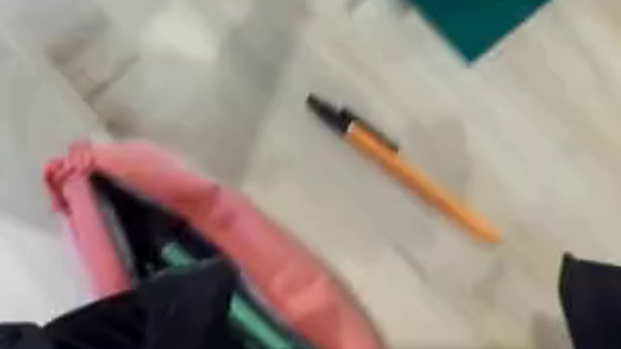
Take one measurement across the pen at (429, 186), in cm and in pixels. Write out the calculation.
Real size ≈ 14.7 cm
Endpoints: (310, 95), (497, 239)
Apparent size = √((497 − 310)² + (239 − 95)²) = 236 px
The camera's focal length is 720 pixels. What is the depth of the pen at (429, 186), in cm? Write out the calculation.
Distance = focal length × real size / apparent size = 720 × 14.7 / 236 = 44.8 cm
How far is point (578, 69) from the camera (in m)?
0.462
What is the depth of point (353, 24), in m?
0.466
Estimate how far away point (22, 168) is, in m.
0.448
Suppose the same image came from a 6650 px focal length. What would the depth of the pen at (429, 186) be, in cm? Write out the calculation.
Distance = focal length × real size / apparent size = 6650 × 14.7 / 236 = 414.2 cm
